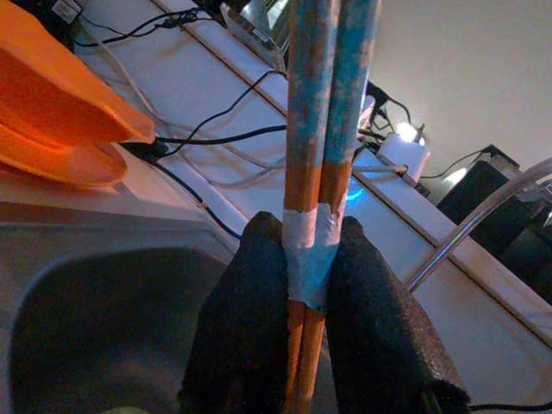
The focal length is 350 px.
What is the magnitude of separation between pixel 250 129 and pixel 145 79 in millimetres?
201

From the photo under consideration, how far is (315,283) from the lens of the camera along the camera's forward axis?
0.262ft

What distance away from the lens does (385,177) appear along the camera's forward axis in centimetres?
49.8

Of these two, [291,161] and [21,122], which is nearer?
[291,161]

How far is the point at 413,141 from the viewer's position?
475mm

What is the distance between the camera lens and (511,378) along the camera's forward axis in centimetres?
47.9

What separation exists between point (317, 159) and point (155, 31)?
0.616 metres

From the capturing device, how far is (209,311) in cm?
6.5

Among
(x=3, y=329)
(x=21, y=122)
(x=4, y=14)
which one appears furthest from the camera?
(x=4, y=14)

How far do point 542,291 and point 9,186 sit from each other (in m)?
0.651

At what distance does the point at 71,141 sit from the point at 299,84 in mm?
258

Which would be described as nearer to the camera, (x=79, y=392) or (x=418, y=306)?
(x=418, y=306)

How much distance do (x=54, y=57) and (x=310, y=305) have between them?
0.379 metres

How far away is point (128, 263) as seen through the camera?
26.8cm

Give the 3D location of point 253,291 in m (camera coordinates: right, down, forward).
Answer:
(-0.004, 0.016, 0.065)

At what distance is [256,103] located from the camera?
1.787 ft

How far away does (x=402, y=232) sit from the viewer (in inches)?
19.94

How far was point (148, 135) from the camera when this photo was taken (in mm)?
314

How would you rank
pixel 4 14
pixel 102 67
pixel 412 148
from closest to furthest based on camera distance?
pixel 4 14, pixel 412 148, pixel 102 67

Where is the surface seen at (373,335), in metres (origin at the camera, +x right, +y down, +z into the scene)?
(0.017, 0.023, 0.060)

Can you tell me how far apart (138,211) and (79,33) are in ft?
1.469

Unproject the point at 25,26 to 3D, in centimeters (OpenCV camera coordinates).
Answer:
(-23.1, -16.3, 31.8)

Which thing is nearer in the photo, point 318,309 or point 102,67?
point 318,309
